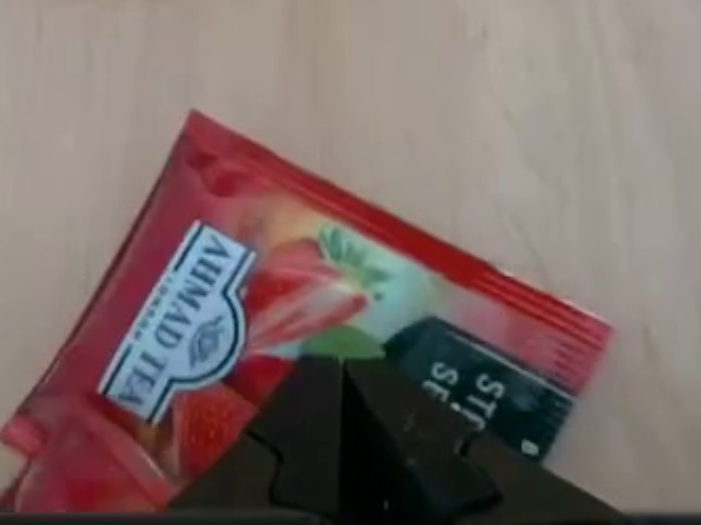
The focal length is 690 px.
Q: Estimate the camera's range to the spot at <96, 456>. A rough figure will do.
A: The estimated depth of the spot at <96, 456> from the camera is 11 cm.
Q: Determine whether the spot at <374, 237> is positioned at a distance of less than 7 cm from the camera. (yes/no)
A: No
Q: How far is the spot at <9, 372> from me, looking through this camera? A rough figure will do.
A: The spot at <9, 372> lies at roughly 12 cm from the camera.
